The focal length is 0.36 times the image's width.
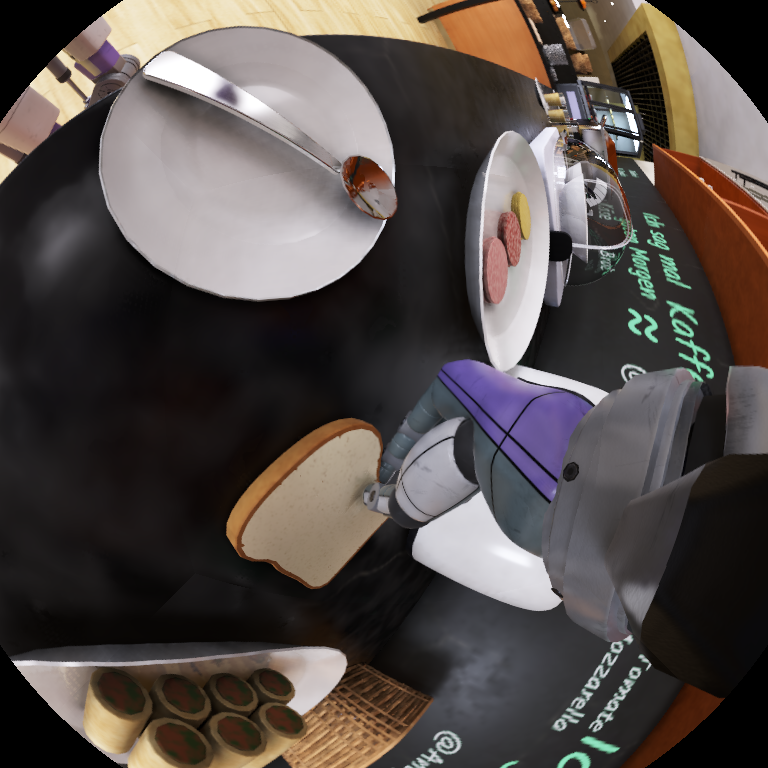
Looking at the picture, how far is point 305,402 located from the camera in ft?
0.471

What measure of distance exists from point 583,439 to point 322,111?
0.555ft

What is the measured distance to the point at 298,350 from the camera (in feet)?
0.437

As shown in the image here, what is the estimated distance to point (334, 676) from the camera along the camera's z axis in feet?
0.606

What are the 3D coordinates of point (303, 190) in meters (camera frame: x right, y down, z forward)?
(-0.036, -0.087, 0.101)

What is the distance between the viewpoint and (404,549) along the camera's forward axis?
0.962 feet

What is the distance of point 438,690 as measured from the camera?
28.3cm

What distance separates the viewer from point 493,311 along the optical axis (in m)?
0.302

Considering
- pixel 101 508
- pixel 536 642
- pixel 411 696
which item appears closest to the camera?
pixel 101 508

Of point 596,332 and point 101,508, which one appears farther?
point 596,332

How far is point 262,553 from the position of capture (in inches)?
4.84

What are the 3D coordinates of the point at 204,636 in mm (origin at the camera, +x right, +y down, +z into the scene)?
(-122, 172, 105)

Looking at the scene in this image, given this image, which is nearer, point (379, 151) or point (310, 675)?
point (379, 151)

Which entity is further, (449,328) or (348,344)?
(449,328)

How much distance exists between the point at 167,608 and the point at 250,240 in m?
0.197

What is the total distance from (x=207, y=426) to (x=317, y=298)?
0.265 ft

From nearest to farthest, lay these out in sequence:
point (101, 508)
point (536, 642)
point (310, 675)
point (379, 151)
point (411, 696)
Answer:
point (101, 508) → point (379, 151) → point (310, 675) → point (411, 696) → point (536, 642)

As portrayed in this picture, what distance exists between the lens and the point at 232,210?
0.269 feet

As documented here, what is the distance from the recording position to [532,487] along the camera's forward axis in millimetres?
53

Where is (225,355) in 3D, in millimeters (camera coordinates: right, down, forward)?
(-67, -12, 105)

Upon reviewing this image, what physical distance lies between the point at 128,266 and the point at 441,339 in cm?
22.3

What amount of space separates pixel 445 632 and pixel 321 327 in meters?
0.556

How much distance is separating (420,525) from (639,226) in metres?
1.510
